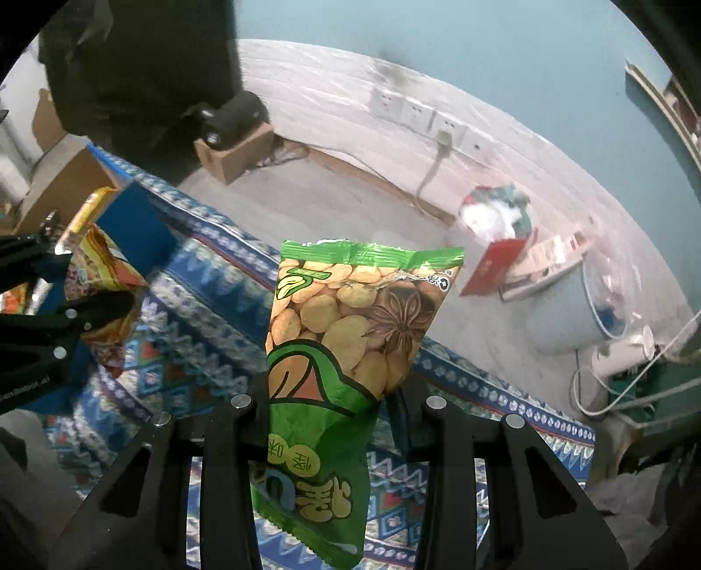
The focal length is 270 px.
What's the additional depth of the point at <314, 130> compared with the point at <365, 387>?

71.3cm.

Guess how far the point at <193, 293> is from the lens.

25.1cm.

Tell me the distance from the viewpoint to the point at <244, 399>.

7.5cm.

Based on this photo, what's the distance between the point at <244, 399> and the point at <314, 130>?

89.5cm.

